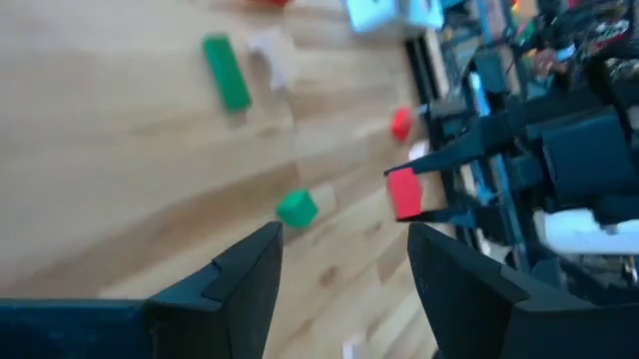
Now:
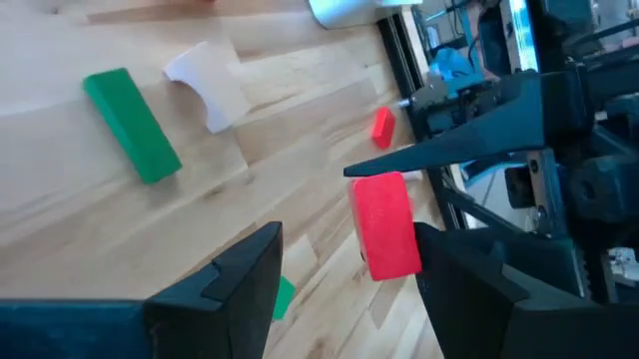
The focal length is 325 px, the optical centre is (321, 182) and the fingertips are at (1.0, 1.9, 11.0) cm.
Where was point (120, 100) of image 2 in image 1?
[223, 52]
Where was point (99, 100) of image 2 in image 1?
[210, 51]
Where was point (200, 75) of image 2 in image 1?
[271, 47]
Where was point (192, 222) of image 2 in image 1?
[252, 146]
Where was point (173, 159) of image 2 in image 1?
[247, 97]
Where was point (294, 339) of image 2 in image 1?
[313, 258]
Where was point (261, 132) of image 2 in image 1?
[305, 100]
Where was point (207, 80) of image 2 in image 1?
[275, 51]
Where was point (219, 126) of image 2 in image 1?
[278, 84]
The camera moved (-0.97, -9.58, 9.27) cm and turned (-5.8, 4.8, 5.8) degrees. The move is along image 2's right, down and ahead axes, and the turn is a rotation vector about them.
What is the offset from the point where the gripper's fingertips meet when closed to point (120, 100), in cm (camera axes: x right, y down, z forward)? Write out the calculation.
Match in image 1: (223, 52)
Lens distortion: small
Without the rotation = (223, 52) rotated by (5.8, -4.8, -5.8) degrees = (171, 20)
Disparity in y = 20 - 100 = -80 px
Pixels from centre = 20 - 182 = -162 px
Depth = (focal length · move down - pixels from centre · move ahead) / disparity = (325 · (-9.58) - (-162) · 9.27) / (-80) = (-3113.5 - (-1501.74)) / (-80) = -1611.76 / (-80) = 20.1 cm
Right of the camera ≈ -12.6 cm
Down from the camera ≈ -5.2 cm
From the fingertips = (right, down, depth) - fingertips = (-12.6, -5.2, 20.1) - (1.0, 1.9, 11.0) = (-13.6, -7.1, 9.1) cm
Is that point where the fingertips would close? no
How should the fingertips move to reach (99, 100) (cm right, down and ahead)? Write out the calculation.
Match in image 1: (210, 51)
Lens distortion: small
Without the rotation = (210, 51) rotated by (5.8, -4.8, -5.8) degrees = (157, 20)
Disparity in y = 20 - 100 = -80 px
Pixels from centre = 20 - 182 = -162 px
Depth = (focal length · move down - pixels from centre · move ahead) / disparity = (325 · (-9.58) - (-162) · 9.27) / (-80) = (-3113.5 - (-1501.74)) / (-80) = -1611.76 / (-80) = 20.1 cm
Right of the camera ≈ -13.9 cm
Down from the camera ≈ -5.2 cm
From the fingertips = (right, down, depth) - fingertips = (-13.9, -5.2, 20.1) - (1.0, 1.9, 11.0) = (-14.9, -7.1, 9.1) cm
Is that point where the fingertips would close? no
